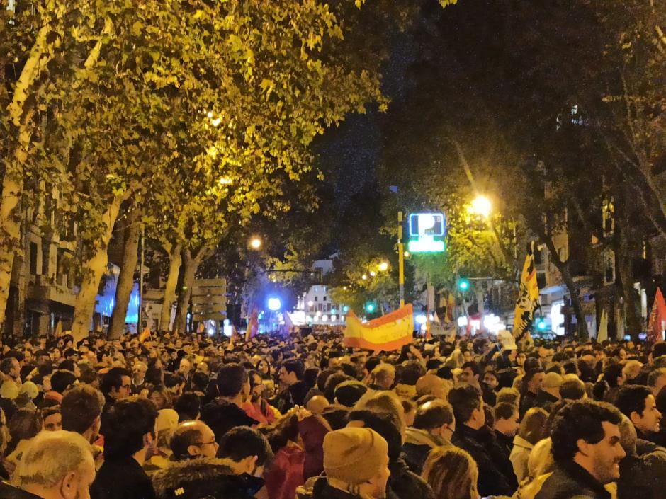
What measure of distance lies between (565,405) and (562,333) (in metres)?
53.1

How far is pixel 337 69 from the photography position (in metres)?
18.9

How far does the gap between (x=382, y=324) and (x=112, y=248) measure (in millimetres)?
40763

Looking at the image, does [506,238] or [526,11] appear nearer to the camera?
[526,11]

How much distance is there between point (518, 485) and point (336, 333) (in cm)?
3955

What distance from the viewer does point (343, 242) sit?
257ft

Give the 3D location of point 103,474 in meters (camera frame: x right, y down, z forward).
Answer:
(-1.15, 1.12, 4.51)

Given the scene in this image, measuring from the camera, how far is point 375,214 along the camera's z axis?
7744 cm

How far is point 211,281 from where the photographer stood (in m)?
24.6

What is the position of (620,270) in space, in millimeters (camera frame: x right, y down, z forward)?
(9421, 674, 29703)

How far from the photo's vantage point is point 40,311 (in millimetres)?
39781

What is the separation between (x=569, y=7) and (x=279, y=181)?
28.3 feet

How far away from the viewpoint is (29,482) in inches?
137

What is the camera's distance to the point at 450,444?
18.4 ft

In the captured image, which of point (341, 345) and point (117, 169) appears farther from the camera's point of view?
point (341, 345)

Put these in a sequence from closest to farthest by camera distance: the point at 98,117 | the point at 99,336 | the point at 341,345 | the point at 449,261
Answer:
the point at 98,117, the point at 341,345, the point at 99,336, the point at 449,261

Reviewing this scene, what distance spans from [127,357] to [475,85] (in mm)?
16156

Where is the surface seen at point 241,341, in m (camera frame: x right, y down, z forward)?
(-2.65, 2.69, 26.41)

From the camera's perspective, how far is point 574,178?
2983cm

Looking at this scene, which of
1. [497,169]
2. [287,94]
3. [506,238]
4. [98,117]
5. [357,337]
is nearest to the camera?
[98,117]

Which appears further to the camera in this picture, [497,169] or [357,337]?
[497,169]

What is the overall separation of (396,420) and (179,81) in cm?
1177

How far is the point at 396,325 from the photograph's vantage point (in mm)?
16891
